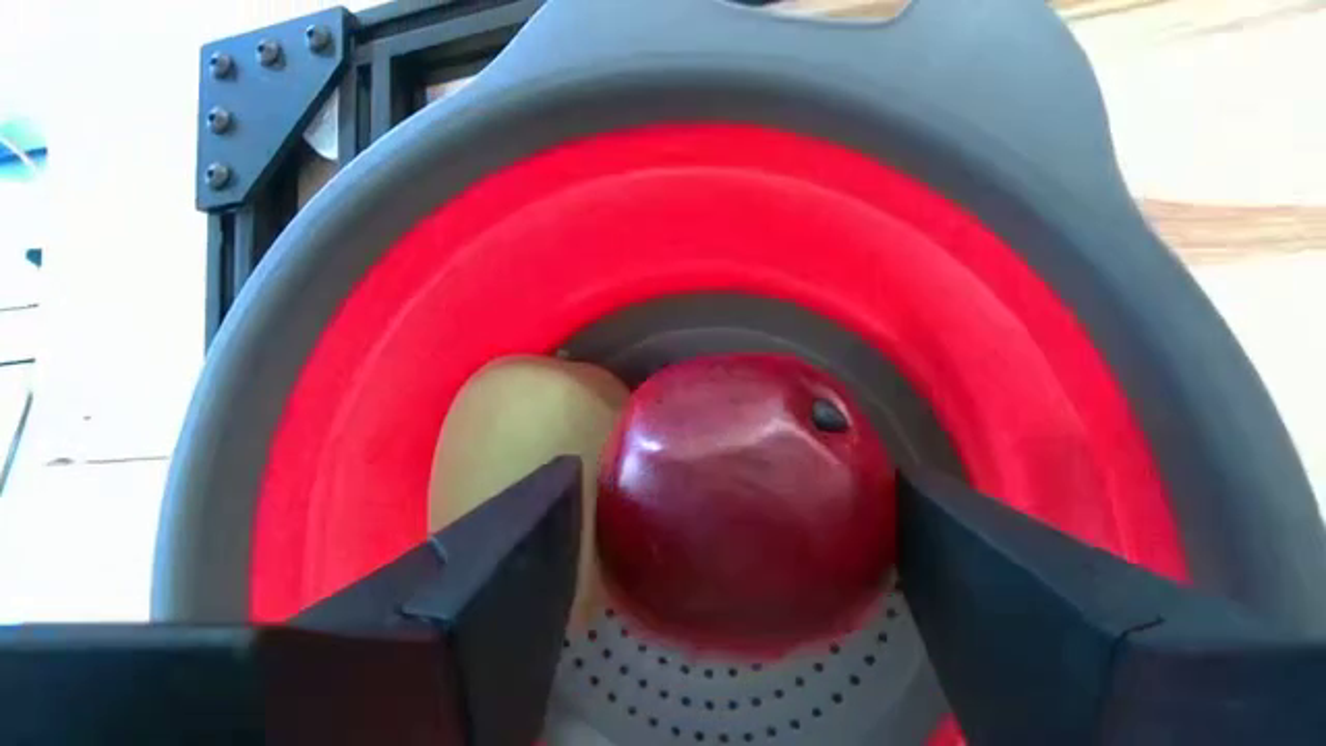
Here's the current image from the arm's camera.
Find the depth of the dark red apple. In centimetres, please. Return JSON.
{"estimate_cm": 9.6}
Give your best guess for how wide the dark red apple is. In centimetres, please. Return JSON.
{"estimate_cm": 4.3}
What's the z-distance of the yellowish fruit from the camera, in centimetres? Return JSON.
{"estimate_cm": 16.1}
